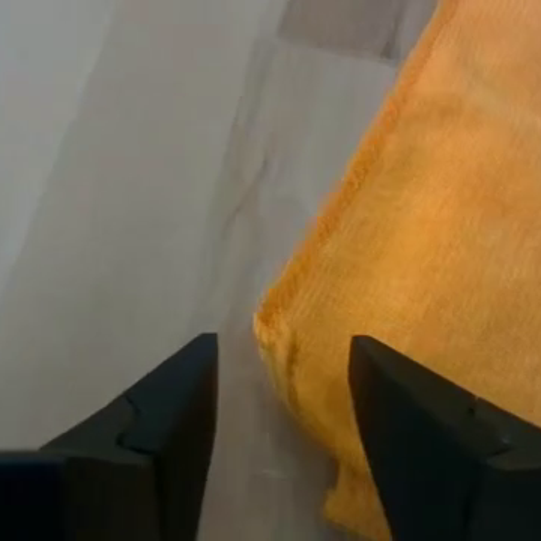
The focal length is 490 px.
Input: Gripper-to-yellow microfiber towel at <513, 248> alignment offset, please. Report lengths in inches. Number only. Count right and up as positive.
Output: [+2.4, +0.7]
Input: Along the gripper's pointing direction, how far is the fingertip plane from the yellow microfiber towel? Report lengths in inches. Number only.
Output: 1.1
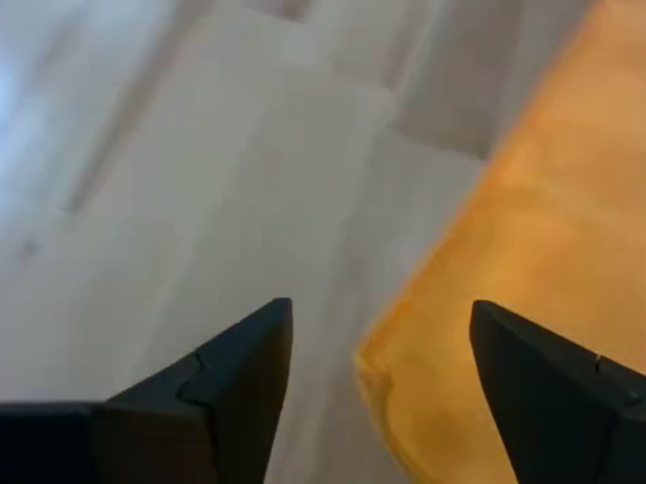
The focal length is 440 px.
Input: Gripper-to-orange towel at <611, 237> alignment offset, please. Report lengths in inches. Number only. Positive means right and up.
Output: [+3.2, +0.2]
Input: Along the gripper's pointing direction, how far is the fingertip plane from the orange towel? Report lengths in inches. Number only.
Output: 1.9
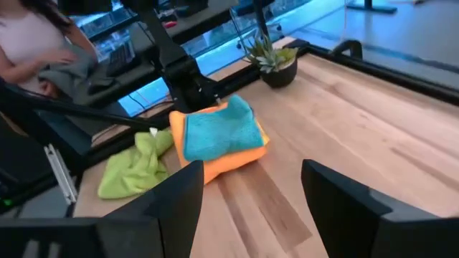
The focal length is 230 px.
Input: Gripper-to-lime green towel at <136, 172> alignment offset, please. Report lengths in inches. Number only. Positive means right and up.
Output: [-8.6, -8.0]
Input: Along the gripper's pointing direction, how far is the fingertip plane from the lime green towel at <136, 172>? Report lengths in inches. Number only.
Output: 13.2
